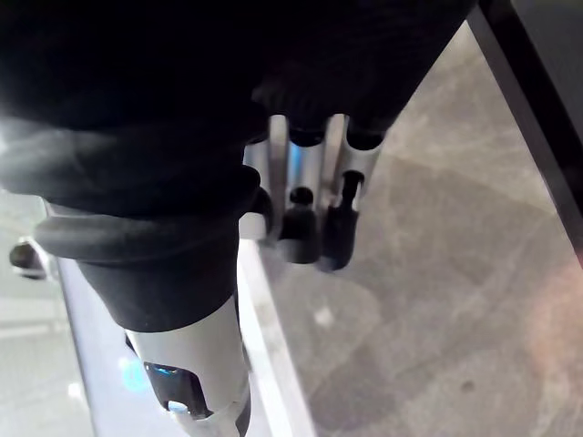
<question>Between the spot at pixel (26,28) and the spot at pixel (229,361), what's closest to the camera?</question>
<answer>The spot at pixel (26,28)</answer>
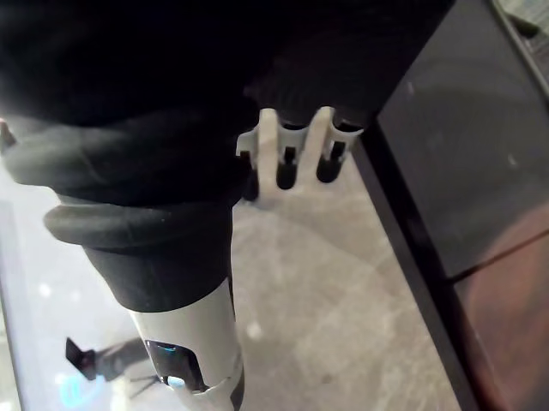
<question>Between the spot at pixel (304,241) and the spot at pixel (395,38), what's closest to the camera?</question>
<answer>The spot at pixel (395,38)</answer>
